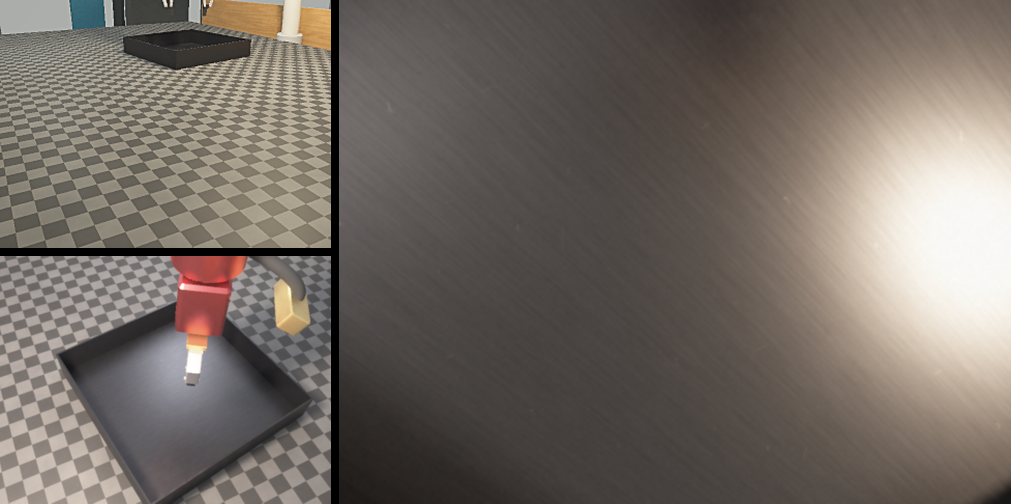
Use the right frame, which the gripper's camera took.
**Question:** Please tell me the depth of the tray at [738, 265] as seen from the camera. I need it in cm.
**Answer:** 21.0 cm, roughly.

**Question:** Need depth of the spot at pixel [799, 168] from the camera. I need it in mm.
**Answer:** Depth: 198 mm.

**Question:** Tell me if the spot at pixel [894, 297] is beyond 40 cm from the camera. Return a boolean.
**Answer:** False

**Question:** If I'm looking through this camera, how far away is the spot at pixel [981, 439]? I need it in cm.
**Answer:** Estimated at 23.1 cm.

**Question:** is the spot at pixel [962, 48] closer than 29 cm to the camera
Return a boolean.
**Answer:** True

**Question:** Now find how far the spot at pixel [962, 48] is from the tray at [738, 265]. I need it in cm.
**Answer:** Approximately 8.0 cm.

